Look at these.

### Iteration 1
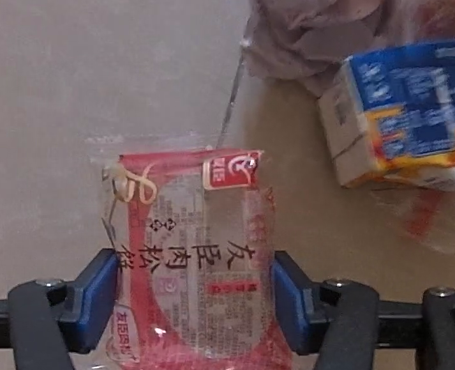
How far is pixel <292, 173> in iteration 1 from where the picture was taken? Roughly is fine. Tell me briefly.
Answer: Around 21 cm.

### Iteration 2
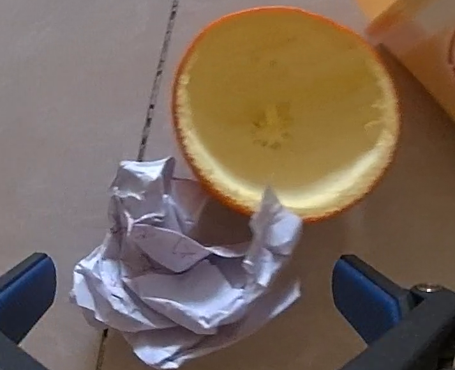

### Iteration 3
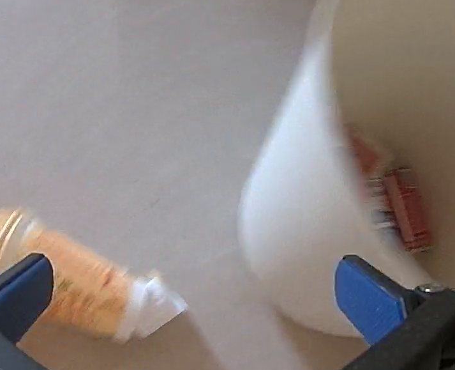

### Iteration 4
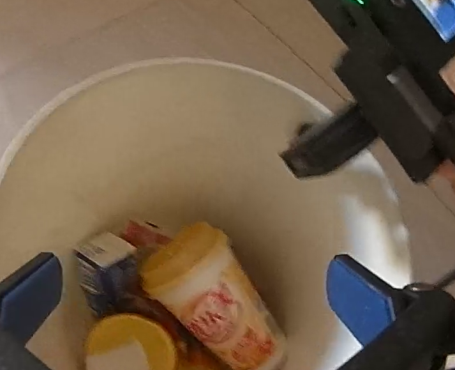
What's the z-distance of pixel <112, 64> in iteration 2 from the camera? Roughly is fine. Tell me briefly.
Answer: Roughly 19 cm from the viewpoint.
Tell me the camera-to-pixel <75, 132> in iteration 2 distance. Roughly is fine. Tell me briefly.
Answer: It's roughly 19 cm from the lens.
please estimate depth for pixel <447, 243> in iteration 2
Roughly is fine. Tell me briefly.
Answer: Close to 19 cm.
